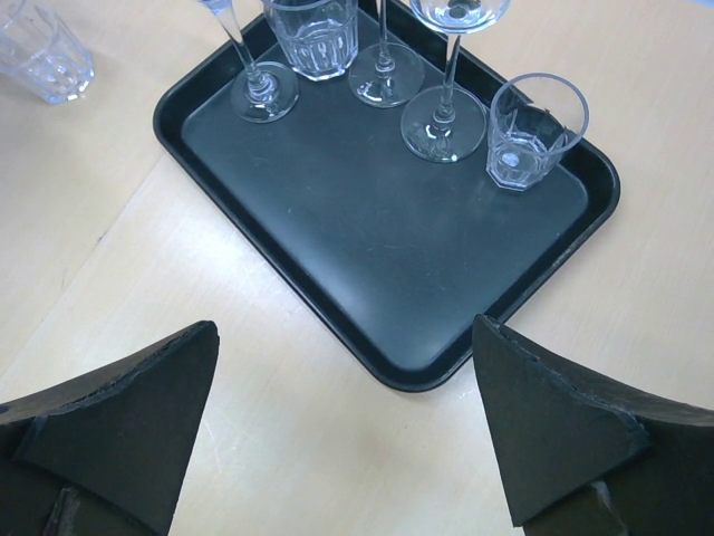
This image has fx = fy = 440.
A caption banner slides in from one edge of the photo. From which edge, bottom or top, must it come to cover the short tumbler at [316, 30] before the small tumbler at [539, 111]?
Top
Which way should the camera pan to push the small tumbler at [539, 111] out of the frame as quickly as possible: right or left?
Left
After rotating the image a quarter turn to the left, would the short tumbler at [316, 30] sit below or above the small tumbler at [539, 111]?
Below
